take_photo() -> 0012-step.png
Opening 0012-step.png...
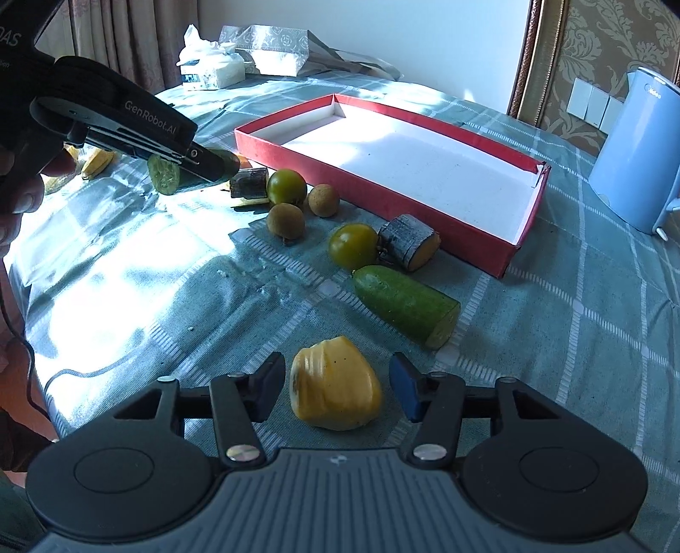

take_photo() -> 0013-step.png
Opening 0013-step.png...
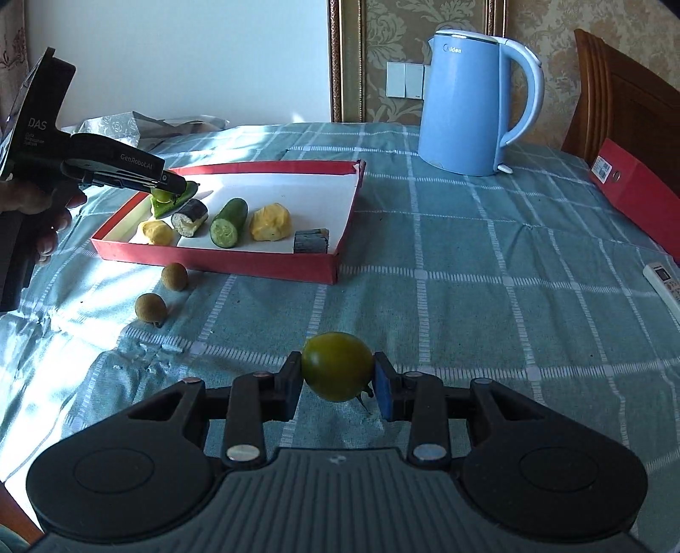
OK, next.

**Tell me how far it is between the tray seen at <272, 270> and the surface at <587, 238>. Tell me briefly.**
Best guess: 0.407 meters.

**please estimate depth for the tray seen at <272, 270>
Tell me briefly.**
0.283 meters from the camera.

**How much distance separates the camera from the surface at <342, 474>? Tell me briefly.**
0.051 meters or so.

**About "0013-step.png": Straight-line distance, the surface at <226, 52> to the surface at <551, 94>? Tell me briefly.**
Estimated: 0.869 meters.

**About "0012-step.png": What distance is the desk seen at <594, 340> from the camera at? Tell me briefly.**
0.189 meters or so.

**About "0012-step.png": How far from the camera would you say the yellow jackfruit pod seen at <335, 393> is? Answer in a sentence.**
I'd estimate 0.141 meters.

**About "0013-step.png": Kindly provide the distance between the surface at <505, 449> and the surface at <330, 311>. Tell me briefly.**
~0.215 meters

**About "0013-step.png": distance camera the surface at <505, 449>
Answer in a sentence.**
It's roughly 0.053 meters from the lens.

